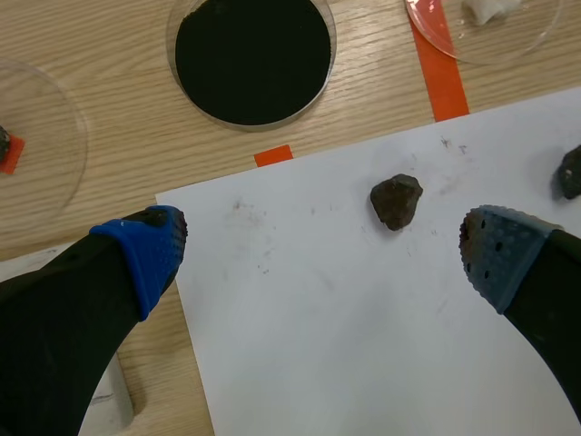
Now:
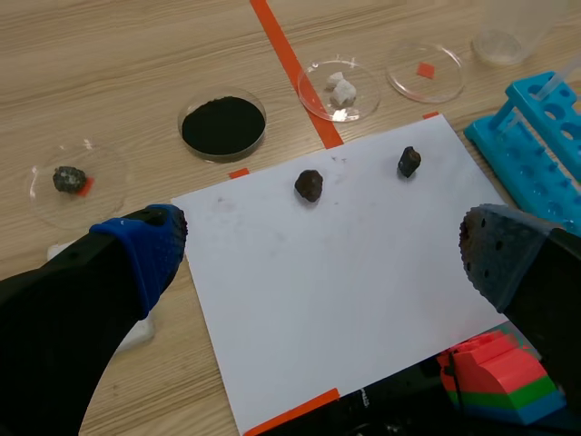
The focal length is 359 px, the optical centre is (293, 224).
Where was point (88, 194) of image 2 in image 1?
[16, 172]
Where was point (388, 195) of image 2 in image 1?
hidden
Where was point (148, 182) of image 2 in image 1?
[117, 156]
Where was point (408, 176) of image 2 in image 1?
[570, 198]
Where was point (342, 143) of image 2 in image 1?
[467, 111]
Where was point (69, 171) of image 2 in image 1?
out of view
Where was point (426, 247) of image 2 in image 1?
hidden
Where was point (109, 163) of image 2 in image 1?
[47, 109]
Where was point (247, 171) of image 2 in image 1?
[289, 152]
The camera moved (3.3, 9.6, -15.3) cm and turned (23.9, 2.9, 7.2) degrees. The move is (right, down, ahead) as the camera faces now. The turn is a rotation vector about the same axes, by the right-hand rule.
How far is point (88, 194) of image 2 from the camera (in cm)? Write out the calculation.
Match in image 1: (16, 172)
Lens distortion: small
With the camera's turn undone = (16, 172) rotated by (-23.9, -2.9, -7.2) degrees = (-24, 366)
Shift in y = 366 - 194 = 172 px
Pixels from centre = 366 - 224 = 142 px
Depth = (focal length · move down - pixels from centre · move ahead) / shift = (359 · 9.6 - 142 · (-15.3)) / 172 = (3446.4 - (-2172.6)) / 172 = 5619 / 172 = 32.7 cm
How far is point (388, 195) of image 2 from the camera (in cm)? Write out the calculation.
Match in image 1: hidden, so can't triangulate
Depth ≈ 34.3 cm
